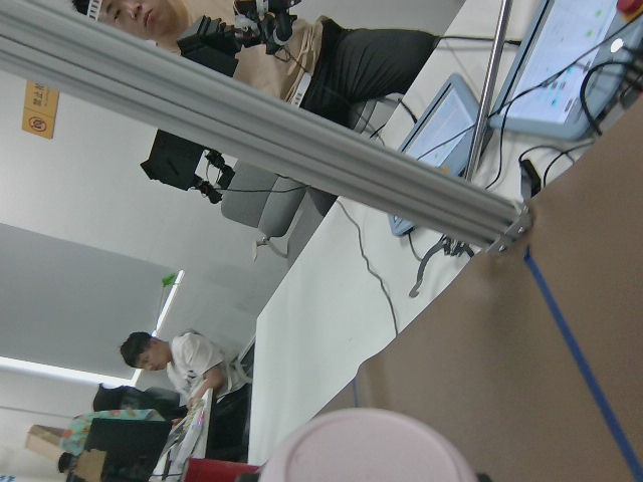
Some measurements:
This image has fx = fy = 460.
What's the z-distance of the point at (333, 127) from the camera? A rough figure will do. 45 centimeters
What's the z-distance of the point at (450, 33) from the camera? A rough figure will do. 107 centimeters
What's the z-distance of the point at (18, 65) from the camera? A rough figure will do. 38 centimeters
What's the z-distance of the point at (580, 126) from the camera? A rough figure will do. 61 centimeters
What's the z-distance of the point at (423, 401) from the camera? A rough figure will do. 63 centimeters
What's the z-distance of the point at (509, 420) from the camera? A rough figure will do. 50 centimeters
